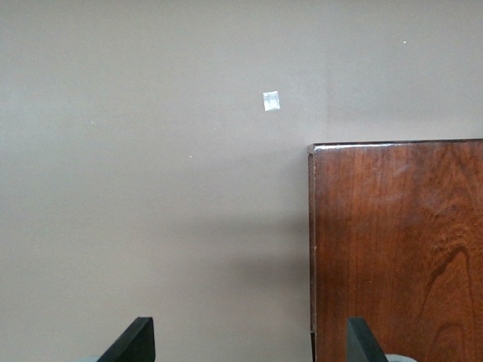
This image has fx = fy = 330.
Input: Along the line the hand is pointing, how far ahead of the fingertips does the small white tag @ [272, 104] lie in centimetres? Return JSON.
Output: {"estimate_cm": 39.3}
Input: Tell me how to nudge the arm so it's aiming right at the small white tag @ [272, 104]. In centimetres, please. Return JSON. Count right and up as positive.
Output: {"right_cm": 1.0, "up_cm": 19.5}
